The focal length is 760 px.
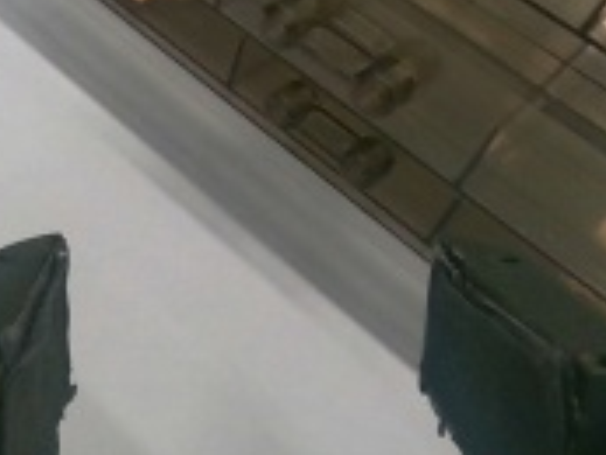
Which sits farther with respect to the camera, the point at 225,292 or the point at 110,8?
the point at 110,8

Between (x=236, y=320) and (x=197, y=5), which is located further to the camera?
(x=197, y=5)

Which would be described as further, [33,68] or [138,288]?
[33,68]

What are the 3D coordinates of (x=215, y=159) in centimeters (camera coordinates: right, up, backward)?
(-2.5, 1.9, -20.9)

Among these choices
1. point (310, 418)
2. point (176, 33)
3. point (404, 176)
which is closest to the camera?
point (310, 418)

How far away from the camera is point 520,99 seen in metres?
0.172

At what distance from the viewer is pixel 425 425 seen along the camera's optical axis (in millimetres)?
179

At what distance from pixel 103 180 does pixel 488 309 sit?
13.1 centimetres

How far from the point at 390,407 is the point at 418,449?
0.43 inches

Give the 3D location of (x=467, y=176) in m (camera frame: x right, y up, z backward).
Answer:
(0.038, 0.012, -0.189)

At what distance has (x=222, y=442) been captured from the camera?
161 millimetres

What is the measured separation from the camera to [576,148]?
6.71 inches

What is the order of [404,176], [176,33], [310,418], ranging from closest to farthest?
1. [310,418]
2. [404,176]
3. [176,33]

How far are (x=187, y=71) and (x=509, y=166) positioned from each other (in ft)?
0.320

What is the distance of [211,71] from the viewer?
0.220 m

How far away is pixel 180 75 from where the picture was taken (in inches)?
8.86

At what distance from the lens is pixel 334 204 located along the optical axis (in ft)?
0.696

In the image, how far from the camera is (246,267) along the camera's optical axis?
0.625 ft

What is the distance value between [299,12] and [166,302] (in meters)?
0.079

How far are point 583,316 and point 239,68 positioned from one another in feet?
0.487

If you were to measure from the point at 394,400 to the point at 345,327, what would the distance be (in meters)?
0.021

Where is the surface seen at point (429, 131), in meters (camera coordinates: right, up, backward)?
(0.029, 0.023, -0.188)

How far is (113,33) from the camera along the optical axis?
0.748ft
